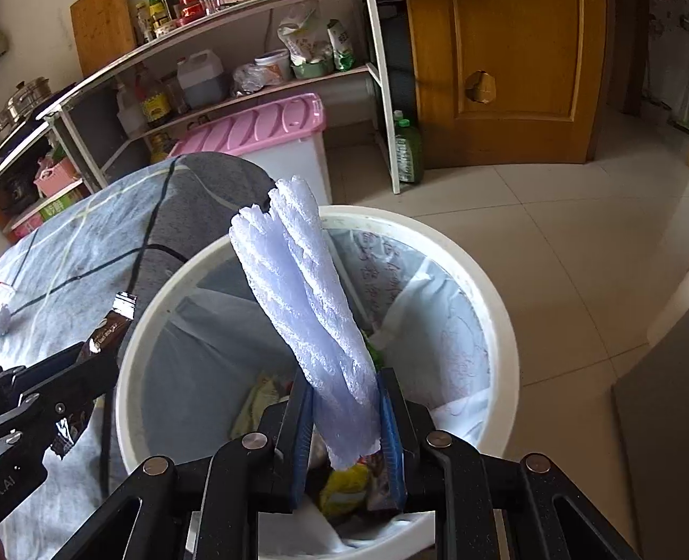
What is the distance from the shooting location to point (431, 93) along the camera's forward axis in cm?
92.3

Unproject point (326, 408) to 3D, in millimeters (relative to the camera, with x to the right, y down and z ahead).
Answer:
(-6, 42, 101)

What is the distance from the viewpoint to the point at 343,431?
10.2 centimetres

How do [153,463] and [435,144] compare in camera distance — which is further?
[435,144]

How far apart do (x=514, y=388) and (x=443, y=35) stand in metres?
1.046

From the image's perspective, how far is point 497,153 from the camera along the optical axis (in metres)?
1.072

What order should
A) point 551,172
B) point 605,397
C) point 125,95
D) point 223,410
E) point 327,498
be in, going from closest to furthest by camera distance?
point 327,498
point 223,410
point 605,397
point 125,95
point 551,172

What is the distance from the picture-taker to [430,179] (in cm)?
110.2

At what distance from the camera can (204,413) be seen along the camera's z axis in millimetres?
215

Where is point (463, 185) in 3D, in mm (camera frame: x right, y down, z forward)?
(412, -331, 1057)

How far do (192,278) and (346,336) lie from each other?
6.68 inches

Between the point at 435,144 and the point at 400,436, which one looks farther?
the point at 435,144

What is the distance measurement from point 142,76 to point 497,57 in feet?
4.047

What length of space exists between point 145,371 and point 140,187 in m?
0.272

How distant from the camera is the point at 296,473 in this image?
0.228ft

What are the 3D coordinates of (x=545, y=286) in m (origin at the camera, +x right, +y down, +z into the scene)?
(0.530, 0.012, 0.750)

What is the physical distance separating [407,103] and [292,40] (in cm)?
44.4

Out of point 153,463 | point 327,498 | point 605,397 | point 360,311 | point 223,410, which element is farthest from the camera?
point 605,397

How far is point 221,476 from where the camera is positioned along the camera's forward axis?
0.199 ft

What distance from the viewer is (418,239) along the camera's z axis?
21.2 centimetres

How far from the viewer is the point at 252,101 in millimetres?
1064

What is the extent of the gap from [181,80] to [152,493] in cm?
128.0

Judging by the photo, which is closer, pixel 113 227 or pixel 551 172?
pixel 113 227
